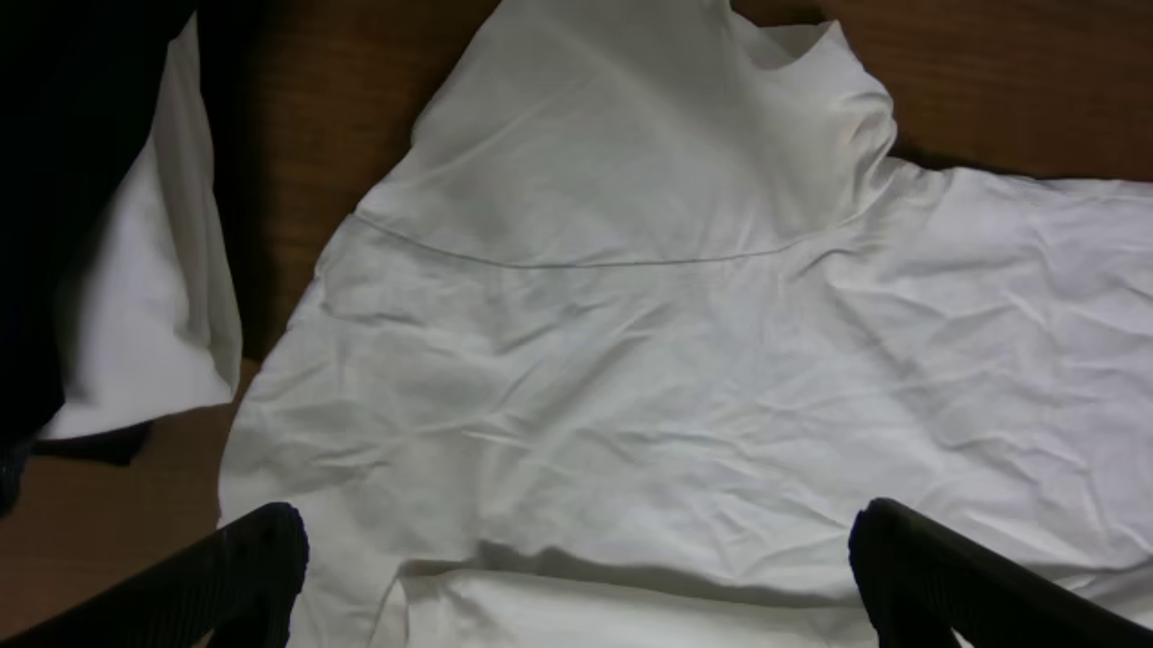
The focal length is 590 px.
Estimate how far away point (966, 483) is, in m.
0.277
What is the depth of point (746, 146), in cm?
24.6
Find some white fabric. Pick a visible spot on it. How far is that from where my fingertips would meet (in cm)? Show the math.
Where the fingertips would meet: pixel (575, 531), depth ≈ 9.5 cm
White fabric: pixel (150, 323), depth ≈ 17.1 cm
Forward = object depth − fingertip depth = 17.1 − 9.5 = 7.6 cm
Right of the fingertips ≈ -12.6 cm
Down from the fingertips ≈ -3.4 cm
Distance = √(forward² + right² + down²) = √(7.6² + (-12.6)² + (-3.4)²) = 15.1 cm
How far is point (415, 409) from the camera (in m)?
0.238
